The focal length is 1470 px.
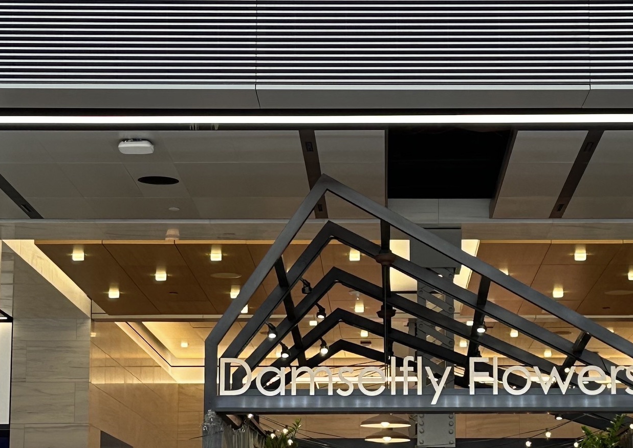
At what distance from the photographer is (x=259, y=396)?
8675 mm

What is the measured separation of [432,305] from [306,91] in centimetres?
487

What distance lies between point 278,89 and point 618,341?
2.56 metres

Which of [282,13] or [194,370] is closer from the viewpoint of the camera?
[282,13]

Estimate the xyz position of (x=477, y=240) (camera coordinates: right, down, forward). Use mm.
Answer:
(1349, 137, 12263)

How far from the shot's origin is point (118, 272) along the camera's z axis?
1426cm

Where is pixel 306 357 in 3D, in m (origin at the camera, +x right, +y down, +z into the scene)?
(-0.09, 1.22, 13.34)

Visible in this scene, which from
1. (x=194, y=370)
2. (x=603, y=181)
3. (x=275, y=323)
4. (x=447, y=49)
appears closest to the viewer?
(x=447, y=49)

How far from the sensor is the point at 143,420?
1960 cm

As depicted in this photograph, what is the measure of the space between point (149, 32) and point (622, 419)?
15.4 ft

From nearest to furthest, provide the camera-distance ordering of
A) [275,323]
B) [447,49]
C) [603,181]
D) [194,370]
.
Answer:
[447,49]
[603,181]
[275,323]
[194,370]

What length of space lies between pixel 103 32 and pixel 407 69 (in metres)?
1.71

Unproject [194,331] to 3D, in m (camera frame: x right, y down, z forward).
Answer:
(-1.57, 1.39, 18.97)

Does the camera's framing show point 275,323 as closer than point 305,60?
No

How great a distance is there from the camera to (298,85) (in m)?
8.31

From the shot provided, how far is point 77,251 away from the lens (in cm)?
1333

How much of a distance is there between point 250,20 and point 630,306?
8436 mm

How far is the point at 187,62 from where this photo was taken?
8.34m

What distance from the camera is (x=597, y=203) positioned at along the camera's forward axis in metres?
11.1

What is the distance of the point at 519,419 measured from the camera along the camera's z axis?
1538 cm

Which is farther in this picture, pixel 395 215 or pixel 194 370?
pixel 194 370

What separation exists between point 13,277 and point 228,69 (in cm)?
623

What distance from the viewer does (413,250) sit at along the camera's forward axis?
12063 millimetres
